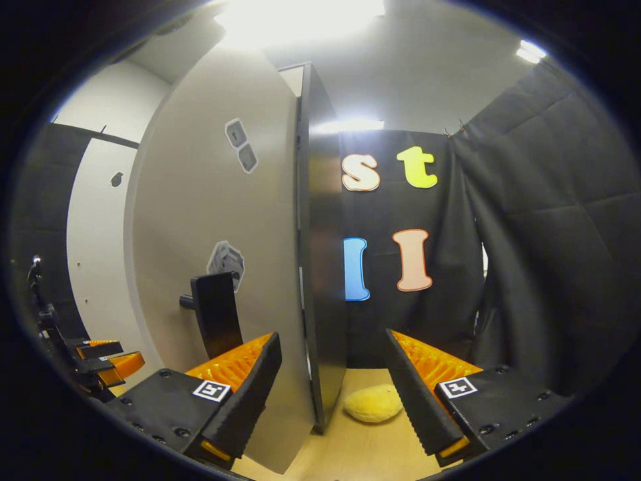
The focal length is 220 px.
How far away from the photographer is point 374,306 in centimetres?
89.8

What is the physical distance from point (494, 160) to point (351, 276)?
0.868 meters

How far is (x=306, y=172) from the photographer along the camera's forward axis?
0.308 m

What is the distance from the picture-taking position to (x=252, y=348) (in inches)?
4.50

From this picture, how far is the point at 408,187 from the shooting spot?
0.964 m

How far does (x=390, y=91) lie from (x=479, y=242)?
48.22 inches

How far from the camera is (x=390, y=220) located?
94.7 cm

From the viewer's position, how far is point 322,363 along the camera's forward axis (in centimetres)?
32.8

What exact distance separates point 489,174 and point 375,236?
0.632 metres

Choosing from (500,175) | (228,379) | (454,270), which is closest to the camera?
(228,379)

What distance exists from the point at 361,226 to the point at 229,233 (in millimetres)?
819

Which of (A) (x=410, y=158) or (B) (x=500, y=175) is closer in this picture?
(B) (x=500, y=175)

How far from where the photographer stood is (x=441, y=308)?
0.830 m

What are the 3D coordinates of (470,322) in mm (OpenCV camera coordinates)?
(691, 428, 738)

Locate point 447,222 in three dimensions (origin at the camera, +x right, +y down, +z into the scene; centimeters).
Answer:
(61.8, -10.6, 90.3)

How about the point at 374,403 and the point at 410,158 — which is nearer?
the point at 374,403

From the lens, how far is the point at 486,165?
67.9 cm

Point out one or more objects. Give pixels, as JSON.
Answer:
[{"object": "floor", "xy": [362, 454]}]
